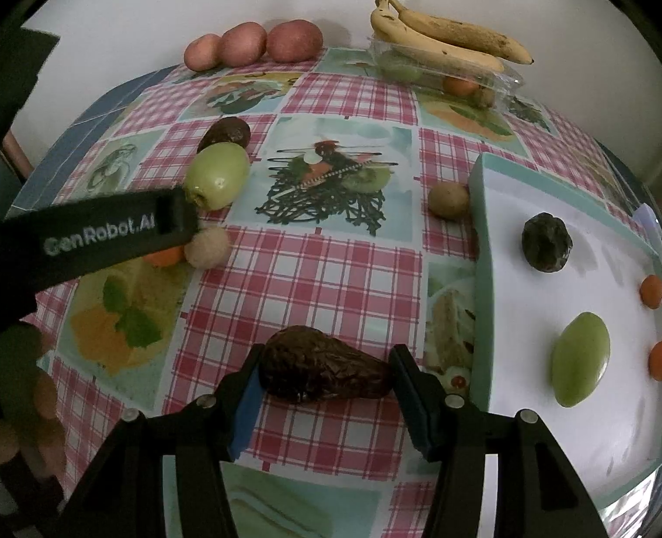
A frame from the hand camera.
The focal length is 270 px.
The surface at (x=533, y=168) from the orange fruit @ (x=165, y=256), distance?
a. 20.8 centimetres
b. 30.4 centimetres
b
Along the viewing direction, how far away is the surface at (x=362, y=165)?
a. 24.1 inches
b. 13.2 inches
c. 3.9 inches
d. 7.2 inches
d
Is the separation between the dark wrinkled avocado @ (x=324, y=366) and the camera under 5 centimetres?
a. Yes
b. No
b
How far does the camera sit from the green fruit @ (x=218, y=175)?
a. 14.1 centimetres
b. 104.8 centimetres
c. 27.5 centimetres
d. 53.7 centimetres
a
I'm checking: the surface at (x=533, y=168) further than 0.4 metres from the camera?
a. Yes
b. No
b
